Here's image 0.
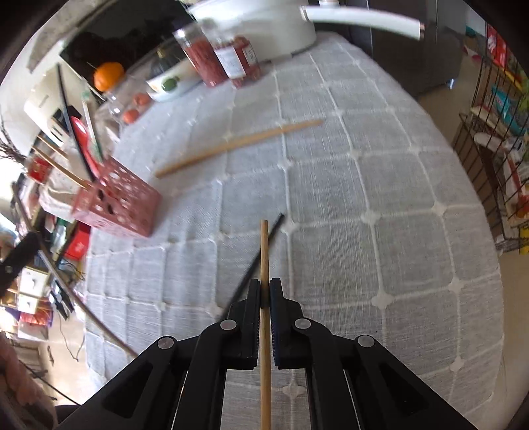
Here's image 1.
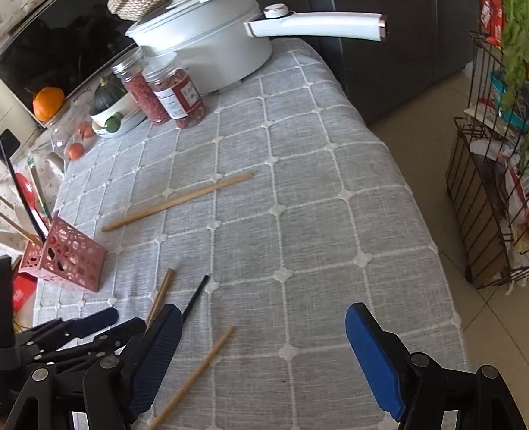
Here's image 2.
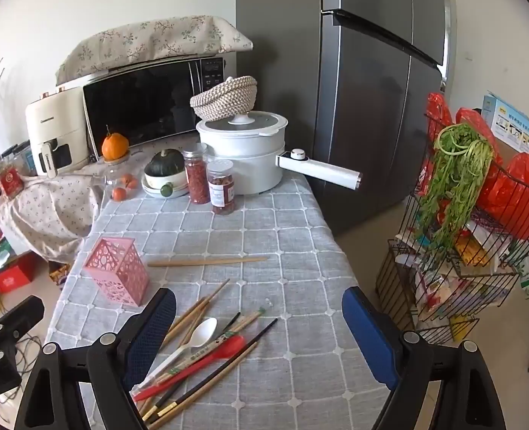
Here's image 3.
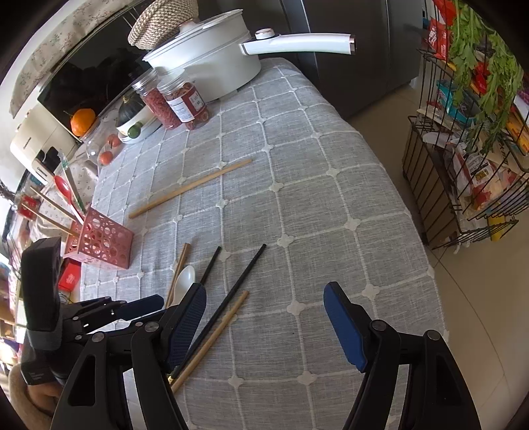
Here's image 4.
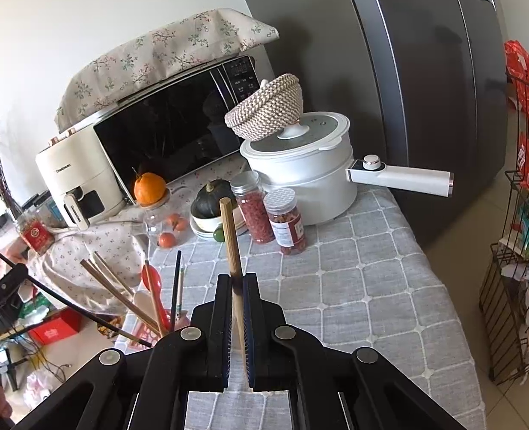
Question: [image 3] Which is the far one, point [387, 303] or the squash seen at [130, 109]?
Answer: the squash seen at [130, 109]

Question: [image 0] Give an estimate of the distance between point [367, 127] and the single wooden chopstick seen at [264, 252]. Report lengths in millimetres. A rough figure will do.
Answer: 181 millimetres

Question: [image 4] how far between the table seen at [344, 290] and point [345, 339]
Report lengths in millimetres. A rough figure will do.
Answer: 88 millimetres

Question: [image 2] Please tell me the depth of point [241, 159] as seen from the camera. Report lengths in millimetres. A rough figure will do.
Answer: 524 millimetres

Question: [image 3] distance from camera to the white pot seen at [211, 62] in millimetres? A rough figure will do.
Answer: 267 millimetres

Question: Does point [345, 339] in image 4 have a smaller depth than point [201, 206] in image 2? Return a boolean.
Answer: true

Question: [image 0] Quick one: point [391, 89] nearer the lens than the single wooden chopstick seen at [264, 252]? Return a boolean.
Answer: false

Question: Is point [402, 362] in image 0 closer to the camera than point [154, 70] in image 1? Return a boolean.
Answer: true

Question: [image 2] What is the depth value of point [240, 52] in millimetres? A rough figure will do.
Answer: 833 millimetres

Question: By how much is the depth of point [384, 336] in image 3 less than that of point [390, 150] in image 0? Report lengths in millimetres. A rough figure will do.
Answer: 104 millimetres

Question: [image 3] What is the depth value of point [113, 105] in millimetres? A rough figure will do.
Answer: 389 millimetres

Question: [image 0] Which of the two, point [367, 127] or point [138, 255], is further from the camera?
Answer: point [138, 255]

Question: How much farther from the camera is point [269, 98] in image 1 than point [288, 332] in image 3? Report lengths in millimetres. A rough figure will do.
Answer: 203 millimetres

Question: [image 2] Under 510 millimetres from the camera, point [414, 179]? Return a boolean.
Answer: false

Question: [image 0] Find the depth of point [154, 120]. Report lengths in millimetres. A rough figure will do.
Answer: 340 millimetres

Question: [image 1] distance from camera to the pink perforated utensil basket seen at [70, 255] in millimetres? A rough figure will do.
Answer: 260 millimetres

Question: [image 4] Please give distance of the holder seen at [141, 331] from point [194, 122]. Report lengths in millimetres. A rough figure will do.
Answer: 513 millimetres

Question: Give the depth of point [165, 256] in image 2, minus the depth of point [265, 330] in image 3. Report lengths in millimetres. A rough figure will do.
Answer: 254 millimetres

